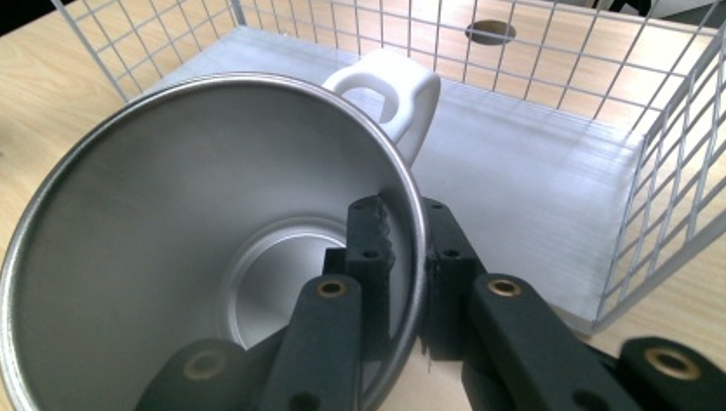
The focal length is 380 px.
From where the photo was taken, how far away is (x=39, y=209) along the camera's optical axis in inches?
3.88

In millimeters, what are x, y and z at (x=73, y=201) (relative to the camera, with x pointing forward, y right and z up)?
(110, -85, 1)

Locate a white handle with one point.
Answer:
(389, 93)

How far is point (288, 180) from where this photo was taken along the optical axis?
164 mm

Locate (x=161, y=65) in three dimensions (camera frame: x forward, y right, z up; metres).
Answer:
(0.397, -0.214, 0.149)

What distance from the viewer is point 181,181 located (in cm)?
14.6

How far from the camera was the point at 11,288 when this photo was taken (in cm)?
9.2

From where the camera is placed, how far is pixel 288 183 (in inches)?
6.50

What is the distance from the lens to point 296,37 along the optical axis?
0.400 m

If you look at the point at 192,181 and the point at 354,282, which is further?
the point at 192,181

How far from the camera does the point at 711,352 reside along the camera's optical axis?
19.0 cm

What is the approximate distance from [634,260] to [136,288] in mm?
211

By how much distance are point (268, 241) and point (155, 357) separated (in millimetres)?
68

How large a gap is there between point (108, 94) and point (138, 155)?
328mm

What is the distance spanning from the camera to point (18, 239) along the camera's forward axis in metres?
0.095

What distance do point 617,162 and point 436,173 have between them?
0.119 meters

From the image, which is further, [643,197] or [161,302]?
[643,197]

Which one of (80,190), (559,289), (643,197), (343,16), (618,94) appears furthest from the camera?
(343,16)
